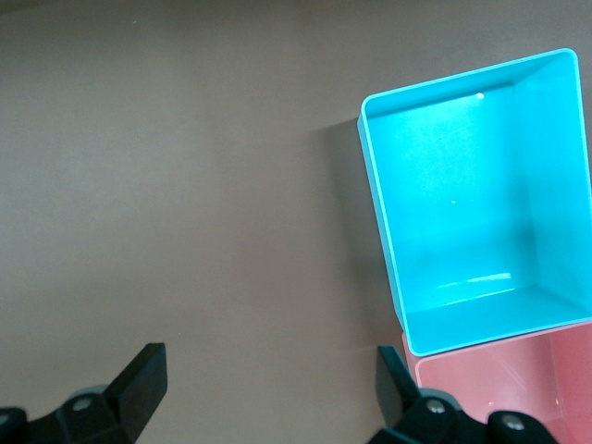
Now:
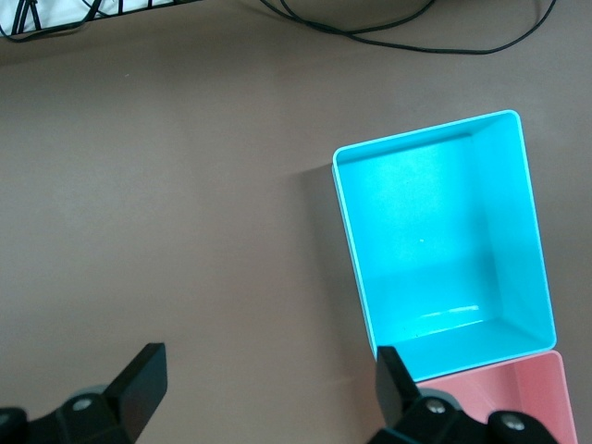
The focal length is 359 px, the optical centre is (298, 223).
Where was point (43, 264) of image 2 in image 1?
[55, 227]
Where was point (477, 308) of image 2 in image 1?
[511, 275]
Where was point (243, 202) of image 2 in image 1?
[262, 161]
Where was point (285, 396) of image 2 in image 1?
[306, 363]
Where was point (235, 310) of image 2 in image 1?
[254, 275]
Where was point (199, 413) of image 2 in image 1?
[218, 378]
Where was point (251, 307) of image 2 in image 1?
[270, 273]
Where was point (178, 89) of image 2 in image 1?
[189, 36]
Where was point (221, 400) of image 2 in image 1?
[241, 367]
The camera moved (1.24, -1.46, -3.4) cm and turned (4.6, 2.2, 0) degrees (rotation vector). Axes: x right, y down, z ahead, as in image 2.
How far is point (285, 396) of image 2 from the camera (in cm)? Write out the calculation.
Same point in image 1: (306, 363)
Lens distortion: small
With the camera's turn undone = (306, 363) rotated by (-4.6, -2.2, 0) degrees = (292, 397)
Disparity in x = 292 - 285 = 7 px, too small to triangulate
Depth: about 57.1 cm
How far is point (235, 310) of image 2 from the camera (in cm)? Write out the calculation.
Same point in image 1: (254, 275)
Lens distortion: small
With the camera's turn undone = (254, 275) rotated by (-4.6, -2.2, 0) degrees = (239, 305)
Disparity in y = 305 - 310 = -5 px, too small to triangulate
Depth: about 55.8 cm
